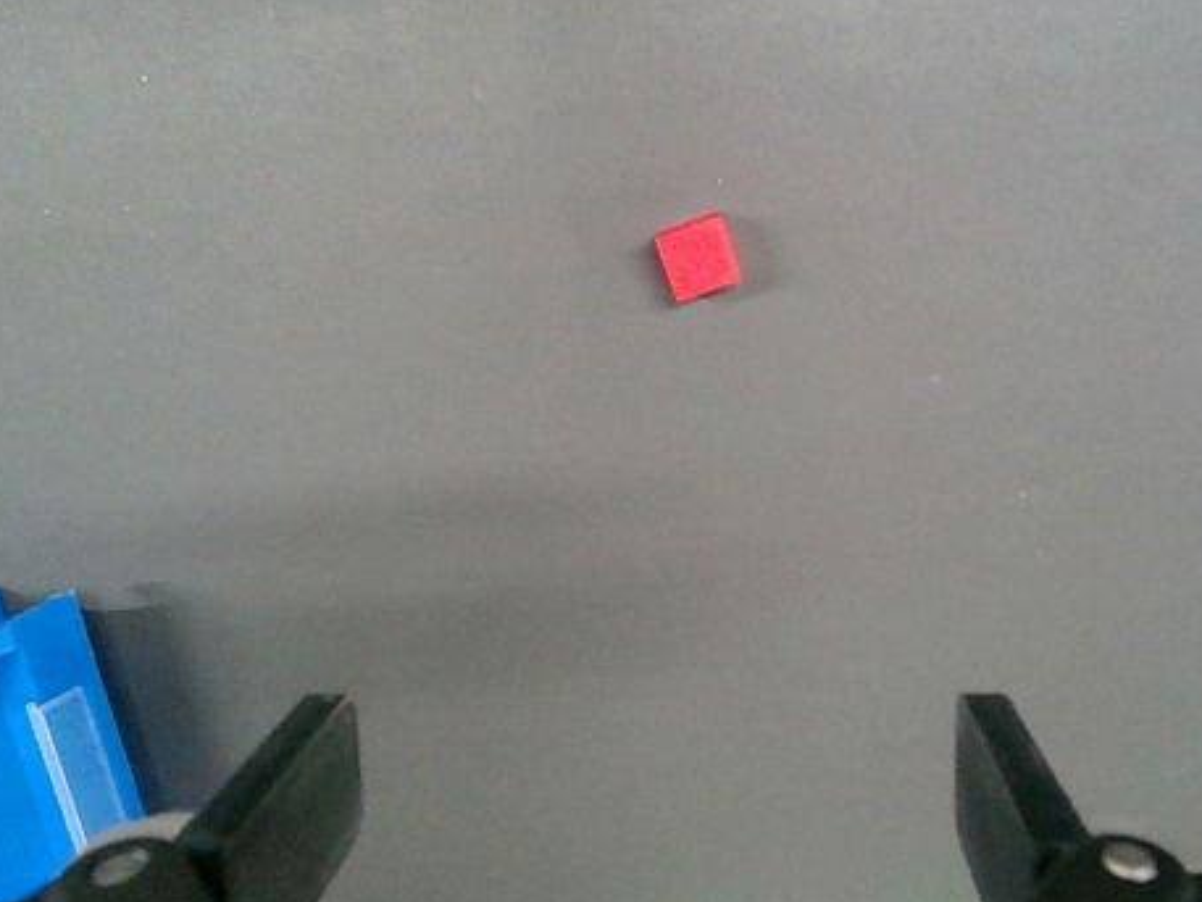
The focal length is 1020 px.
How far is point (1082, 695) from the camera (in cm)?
60.9
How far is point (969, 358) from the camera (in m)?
0.567
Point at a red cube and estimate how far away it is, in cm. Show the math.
Location: (700, 261)
Endpoints: (686, 221), (710, 294)
Apparent size = √((710 − 686)² + (294 − 221)²) = 77 px
Real size ≈ 4.0 cm
Distance = focal length × real size ÷ apparent size = 1020 × 4.0 ÷ 77 = 53.0 cm
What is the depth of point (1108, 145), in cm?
54.3
